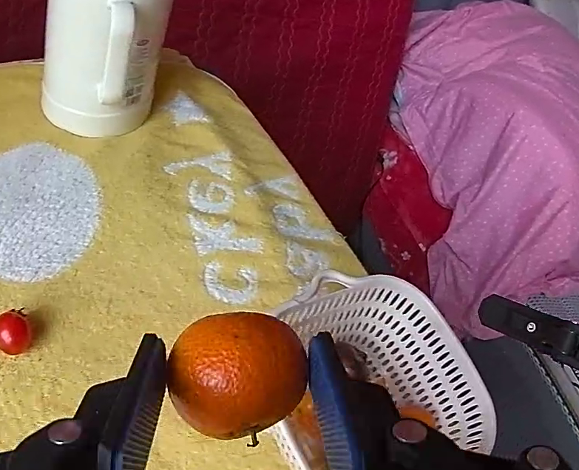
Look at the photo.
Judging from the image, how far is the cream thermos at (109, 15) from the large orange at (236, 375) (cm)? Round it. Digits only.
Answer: 35
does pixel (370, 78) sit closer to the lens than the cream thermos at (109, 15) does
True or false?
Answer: false
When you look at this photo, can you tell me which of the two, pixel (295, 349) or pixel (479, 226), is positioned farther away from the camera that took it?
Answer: pixel (479, 226)
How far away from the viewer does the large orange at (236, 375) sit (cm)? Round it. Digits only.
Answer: 11
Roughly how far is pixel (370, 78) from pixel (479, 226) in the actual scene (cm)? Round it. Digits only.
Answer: 49
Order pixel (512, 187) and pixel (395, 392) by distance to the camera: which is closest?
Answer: pixel (395, 392)
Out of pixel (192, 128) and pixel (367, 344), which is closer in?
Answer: pixel (367, 344)
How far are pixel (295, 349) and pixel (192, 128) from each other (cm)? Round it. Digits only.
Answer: 42
